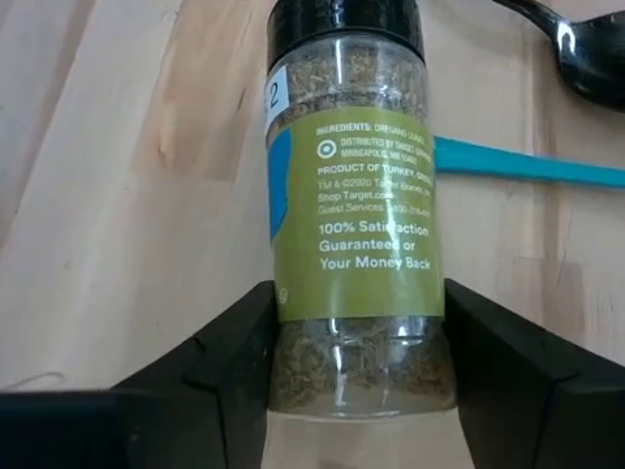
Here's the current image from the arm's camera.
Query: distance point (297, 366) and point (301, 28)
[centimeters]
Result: 7.6 cm
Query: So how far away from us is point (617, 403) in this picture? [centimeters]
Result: 4.7 cm
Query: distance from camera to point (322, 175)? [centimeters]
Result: 9.2 cm
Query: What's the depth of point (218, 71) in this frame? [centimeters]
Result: 17.4 cm
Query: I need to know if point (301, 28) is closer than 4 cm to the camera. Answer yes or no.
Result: no
